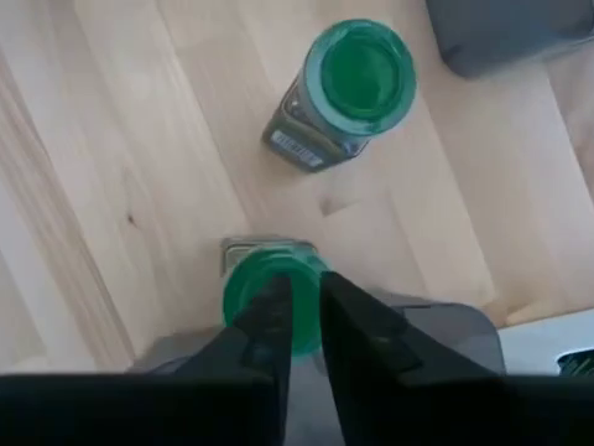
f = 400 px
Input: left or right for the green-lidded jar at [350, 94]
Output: Right
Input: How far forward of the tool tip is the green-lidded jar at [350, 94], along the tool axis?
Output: Approx. 6.2 cm
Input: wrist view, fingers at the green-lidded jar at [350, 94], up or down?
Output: Up
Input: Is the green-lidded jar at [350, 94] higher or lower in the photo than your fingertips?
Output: Higher
